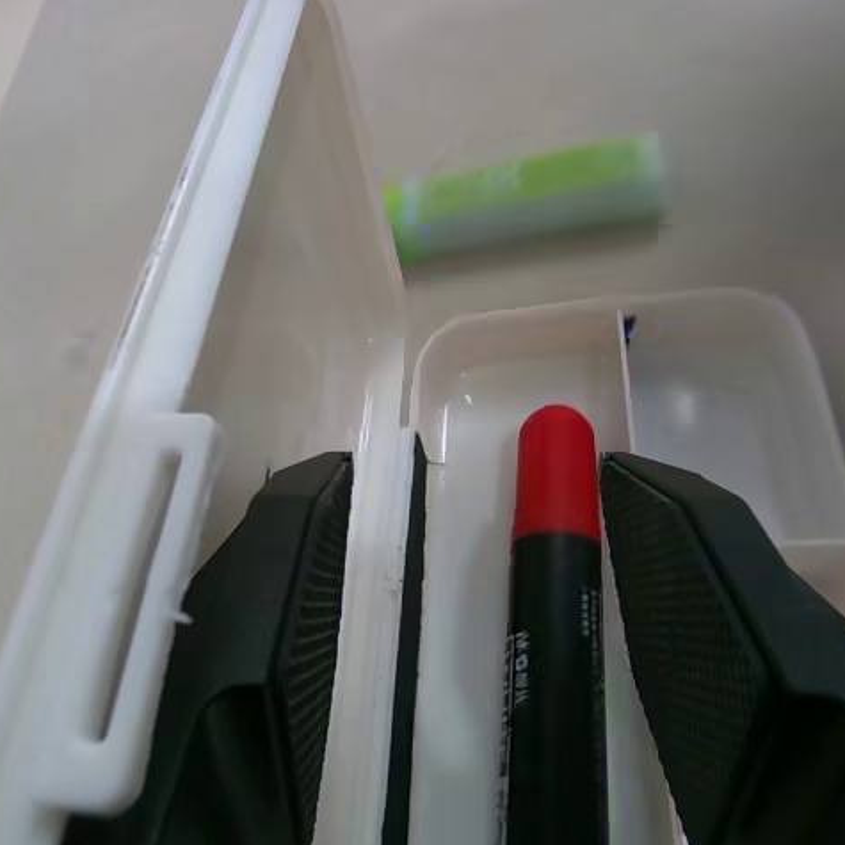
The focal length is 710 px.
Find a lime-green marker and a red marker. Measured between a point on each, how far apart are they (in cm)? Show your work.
Lime-green marker: pixel (611, 182), depth: about 20.0 cm
Red marker: pixel (555, 762), depth: about 12.5 cm
Gap in the image plane: about 13.4 cm
Depth gap = 20.0 - 12.5 = 7.5 cm
Straight-line distance = sqrt(gap in the image plane^2 + depth gap^2) = sqrt(13.4^2 + 7.5^2) = 15.4 cm
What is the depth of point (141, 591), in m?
0.062
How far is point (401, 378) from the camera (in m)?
0.196
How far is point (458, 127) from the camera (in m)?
0.260
